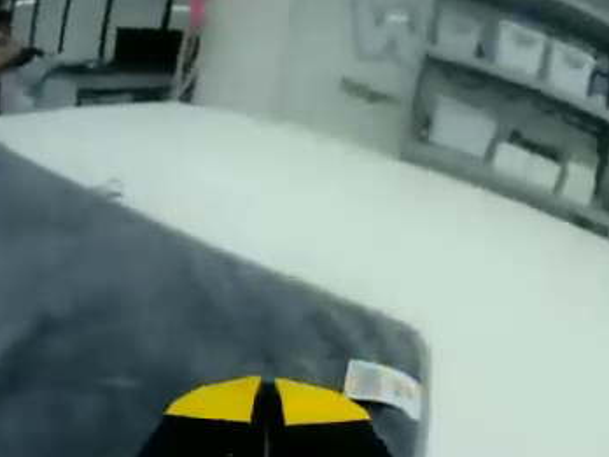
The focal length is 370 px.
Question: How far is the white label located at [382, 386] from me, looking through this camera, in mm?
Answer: 203 millimetres

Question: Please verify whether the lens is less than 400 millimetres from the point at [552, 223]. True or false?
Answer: false

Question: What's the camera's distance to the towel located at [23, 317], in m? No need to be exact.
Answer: 0.17 metres

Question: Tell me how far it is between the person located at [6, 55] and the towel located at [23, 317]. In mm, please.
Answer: 3133 millimetres

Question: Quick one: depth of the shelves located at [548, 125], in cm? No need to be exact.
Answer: 213 centimetres

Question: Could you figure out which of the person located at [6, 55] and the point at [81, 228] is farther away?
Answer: the person located at [6, 55]

